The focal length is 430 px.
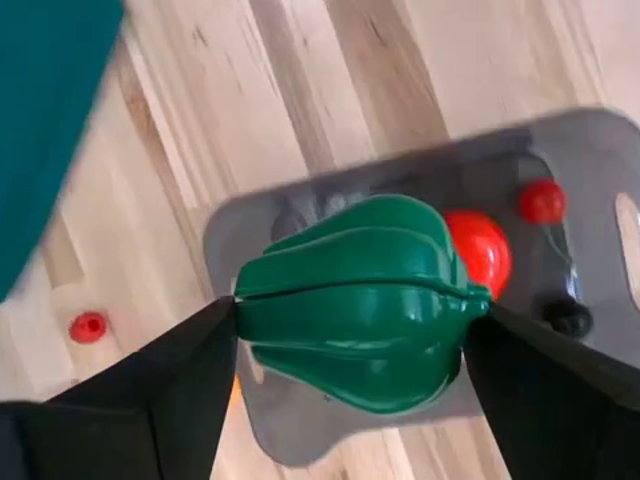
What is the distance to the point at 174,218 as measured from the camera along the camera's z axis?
0.966ft

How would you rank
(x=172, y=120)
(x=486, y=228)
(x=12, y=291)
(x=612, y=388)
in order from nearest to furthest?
(x=612, y=388) < (x=486, y=228) < (x=172, y=120) < (x=12, y=291)

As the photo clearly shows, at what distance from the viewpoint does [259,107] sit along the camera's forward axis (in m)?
0.276

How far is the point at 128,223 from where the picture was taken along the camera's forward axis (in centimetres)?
30.0

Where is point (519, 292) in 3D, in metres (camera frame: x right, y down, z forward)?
(0.120, 0.032, 0.261)

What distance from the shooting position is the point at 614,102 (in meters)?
0.243

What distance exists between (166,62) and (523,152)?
23.1 centimetres

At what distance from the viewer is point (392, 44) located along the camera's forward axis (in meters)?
0.258

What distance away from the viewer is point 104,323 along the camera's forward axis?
310 millimetres

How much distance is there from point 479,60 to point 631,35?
8.0 centimetres

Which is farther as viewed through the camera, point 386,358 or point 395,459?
point 395,459

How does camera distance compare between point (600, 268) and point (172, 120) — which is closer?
point (600, 268)

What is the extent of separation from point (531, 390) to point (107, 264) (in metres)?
0.299

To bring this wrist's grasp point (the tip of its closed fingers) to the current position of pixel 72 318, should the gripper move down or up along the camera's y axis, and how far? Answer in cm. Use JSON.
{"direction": "down", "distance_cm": 3.9}

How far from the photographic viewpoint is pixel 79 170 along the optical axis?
0.302 m

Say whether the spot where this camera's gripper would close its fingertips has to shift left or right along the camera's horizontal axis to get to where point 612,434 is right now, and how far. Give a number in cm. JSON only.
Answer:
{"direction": "right", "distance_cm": 3.1}

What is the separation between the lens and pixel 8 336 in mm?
329

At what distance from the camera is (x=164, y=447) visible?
6.5 cm

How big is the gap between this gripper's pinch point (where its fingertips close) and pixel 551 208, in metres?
0.178

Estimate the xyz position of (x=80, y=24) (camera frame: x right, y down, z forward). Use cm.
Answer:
(-15.7, -14.1, 27.9)

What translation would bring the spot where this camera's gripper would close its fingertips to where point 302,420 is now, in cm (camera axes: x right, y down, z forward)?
(-2.0, 8.6, 14.3)

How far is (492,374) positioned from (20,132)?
33.5cm

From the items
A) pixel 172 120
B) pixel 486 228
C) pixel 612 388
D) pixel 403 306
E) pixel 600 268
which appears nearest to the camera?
pixel 612 388

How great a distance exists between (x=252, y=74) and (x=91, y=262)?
17.6 centimetres

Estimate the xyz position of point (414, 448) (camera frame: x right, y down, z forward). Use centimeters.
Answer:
(6.2, 13.9, 28.7)

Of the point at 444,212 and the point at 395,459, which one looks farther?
the point at 395,459

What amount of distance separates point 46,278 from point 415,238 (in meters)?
0.320
